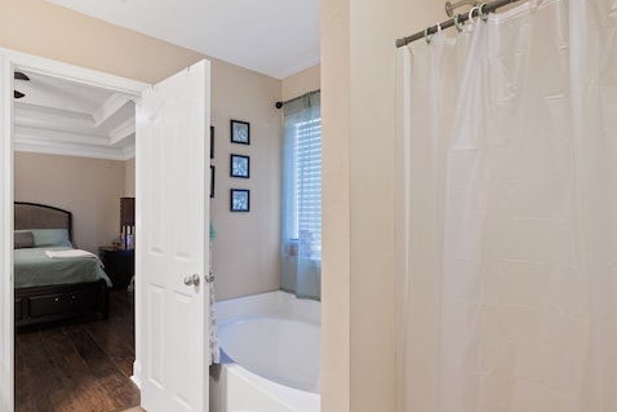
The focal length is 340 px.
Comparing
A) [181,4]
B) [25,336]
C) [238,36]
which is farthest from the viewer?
[25,336]

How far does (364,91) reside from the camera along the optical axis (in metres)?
1.10

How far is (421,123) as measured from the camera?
1.18 m

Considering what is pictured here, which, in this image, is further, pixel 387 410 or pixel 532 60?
pixel 387 410

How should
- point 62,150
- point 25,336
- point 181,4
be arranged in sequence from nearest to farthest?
point 181,4 → point 25,336 → point 62,150

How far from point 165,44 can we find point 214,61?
38cm

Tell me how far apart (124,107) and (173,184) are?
104 inches

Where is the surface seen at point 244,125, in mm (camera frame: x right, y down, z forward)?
(-538, -651, 2744)

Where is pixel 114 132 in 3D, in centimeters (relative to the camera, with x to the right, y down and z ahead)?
(-316, -119, 523)

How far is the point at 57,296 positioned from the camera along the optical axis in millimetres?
3421

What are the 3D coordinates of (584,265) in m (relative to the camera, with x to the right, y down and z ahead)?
(0.69, 0.15, 0.92)

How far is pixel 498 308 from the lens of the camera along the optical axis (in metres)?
1.04

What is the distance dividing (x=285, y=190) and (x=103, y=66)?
5.10 ft

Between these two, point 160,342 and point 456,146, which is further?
point 160,342

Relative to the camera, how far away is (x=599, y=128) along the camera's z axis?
899 millimetres

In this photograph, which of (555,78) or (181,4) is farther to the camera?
(181,4)

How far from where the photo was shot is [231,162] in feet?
8.75

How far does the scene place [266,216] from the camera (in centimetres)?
290

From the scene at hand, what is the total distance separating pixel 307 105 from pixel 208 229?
144 cm

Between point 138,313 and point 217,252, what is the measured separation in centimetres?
70

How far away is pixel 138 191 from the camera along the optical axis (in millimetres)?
2251

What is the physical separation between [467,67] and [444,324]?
0.79 m

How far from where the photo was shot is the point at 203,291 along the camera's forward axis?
1.70 meters
